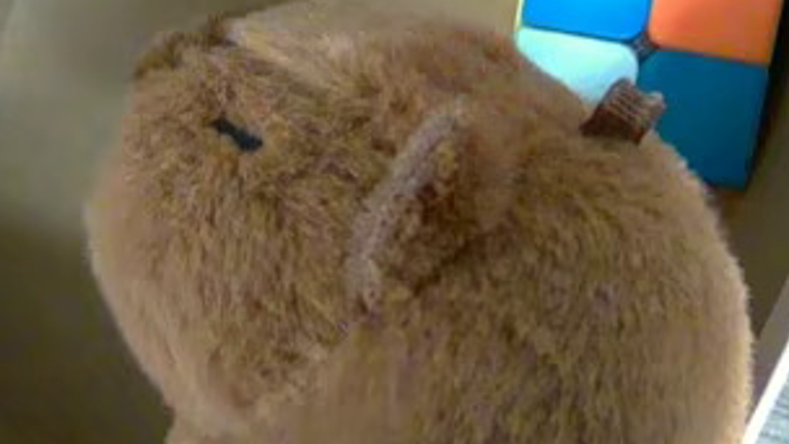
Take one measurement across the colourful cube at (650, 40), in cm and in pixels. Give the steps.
Actual size ≈ 4.9 cm
Opposite edges: (520, 17), (770, 62)
Size in pixels = √((770 - 520)² + (62 - 17)²) = 254 px
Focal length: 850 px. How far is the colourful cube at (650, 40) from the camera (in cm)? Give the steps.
Depth = focal length × actual size / size in pixels = 850 × 4.9 / 254 = 16.4 cm
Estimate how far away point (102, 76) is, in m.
0.223
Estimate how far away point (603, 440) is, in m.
0.081
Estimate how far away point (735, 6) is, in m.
0.162
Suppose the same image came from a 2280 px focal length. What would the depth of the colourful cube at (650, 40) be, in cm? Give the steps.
Depth = focal length × actual size / size in pixels = 2280 × 4.9 / 254 = 44.0 cm
